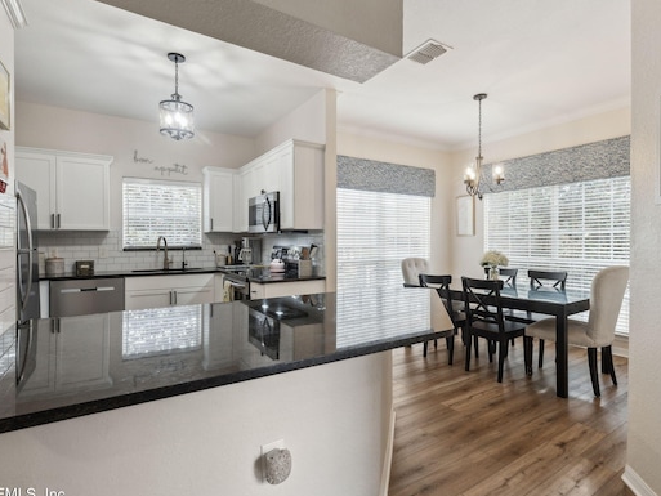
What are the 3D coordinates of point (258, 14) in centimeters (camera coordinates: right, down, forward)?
(-22, -70, 106)

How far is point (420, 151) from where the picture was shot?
5.45 m

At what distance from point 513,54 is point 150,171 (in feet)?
13.4

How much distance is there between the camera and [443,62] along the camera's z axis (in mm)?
2989

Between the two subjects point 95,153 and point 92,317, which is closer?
point 92,317

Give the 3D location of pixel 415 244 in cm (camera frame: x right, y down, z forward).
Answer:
(132, -6, 542)

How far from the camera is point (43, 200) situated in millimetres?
3598

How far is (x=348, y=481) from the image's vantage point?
141 centimetres

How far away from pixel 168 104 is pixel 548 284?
4.63 m

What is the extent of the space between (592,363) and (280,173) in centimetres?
322

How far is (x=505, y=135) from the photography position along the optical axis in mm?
4845

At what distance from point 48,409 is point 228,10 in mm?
1102

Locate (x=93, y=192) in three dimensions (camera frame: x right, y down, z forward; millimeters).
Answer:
(-2570, -602, 3861)

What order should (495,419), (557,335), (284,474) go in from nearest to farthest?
1. (284,474)
2. (495,419)
3. (557,335)

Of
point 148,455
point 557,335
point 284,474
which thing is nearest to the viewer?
point 148,455

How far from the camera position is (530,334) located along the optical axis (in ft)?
10.2

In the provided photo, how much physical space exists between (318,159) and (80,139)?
2.74 meters

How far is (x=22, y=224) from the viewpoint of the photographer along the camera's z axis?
6.91 ft

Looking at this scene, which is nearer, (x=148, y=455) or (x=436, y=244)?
(x=148, y=455)

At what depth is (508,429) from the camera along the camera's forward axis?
89.9 inches

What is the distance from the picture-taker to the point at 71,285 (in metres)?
3.53

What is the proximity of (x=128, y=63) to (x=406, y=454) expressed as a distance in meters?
3.54

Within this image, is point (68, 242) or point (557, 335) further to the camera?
point (68, 242)
